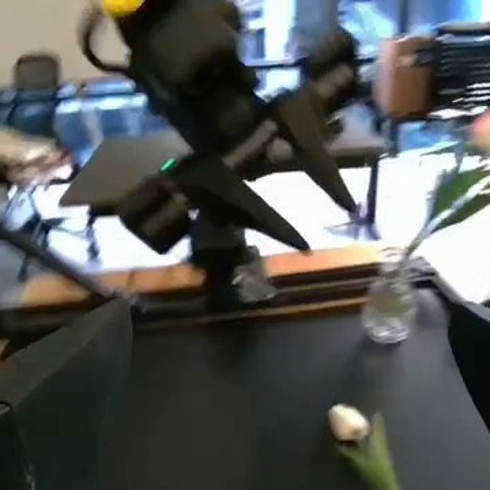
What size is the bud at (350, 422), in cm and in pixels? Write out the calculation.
True size ≈ 4.7 cm
Endpoints: (328, 422), (369, 422)
Size in pixels = 369 − 328 = 41 px
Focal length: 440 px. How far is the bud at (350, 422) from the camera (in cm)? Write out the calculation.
Distance from the camera = focal length × true size ÷ size in pixels = 440 × 4.7 ÷ 41 = 50.4 cm
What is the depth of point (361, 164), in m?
1.065
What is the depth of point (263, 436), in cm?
52.1
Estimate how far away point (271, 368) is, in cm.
61.7
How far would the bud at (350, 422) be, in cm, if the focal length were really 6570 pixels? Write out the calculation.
Distance from the camera = focal length × true size ÷ size in pixels = 6570 × 4.7 ÷ 41 = 753.1 cm
